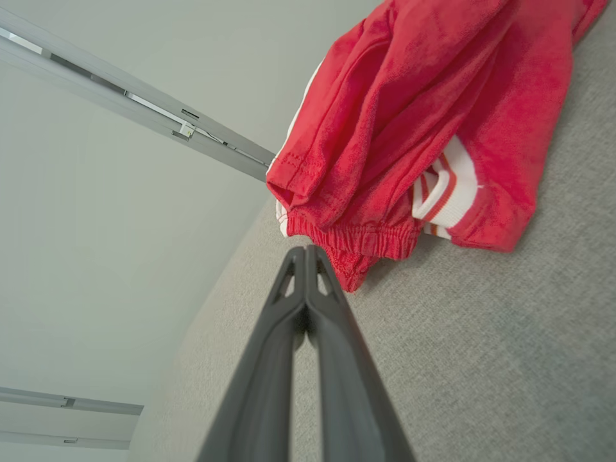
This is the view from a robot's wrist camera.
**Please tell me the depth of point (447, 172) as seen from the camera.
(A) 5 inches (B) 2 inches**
A

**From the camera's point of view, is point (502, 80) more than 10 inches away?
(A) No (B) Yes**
A

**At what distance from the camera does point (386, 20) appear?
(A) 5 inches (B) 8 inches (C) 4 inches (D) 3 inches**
A

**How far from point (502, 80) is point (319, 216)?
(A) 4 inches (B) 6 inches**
A

